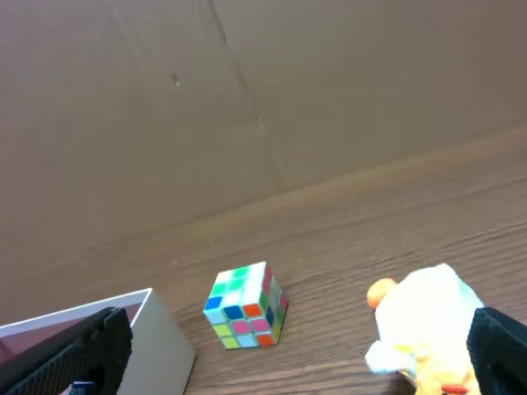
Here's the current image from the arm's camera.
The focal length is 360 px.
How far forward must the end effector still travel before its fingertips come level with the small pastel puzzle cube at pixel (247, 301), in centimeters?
The small pastel puzzle cube at pixel (247, 301) is 18.1 centimeters ahead.

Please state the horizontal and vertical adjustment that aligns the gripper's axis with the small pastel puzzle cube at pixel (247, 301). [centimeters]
In the gripper frame, pointing the fingers straight at the small pastel puzzle cube at pixel (247, 301) calls for a shift of 4.3 centimeters left and 14.8 centimeters down.

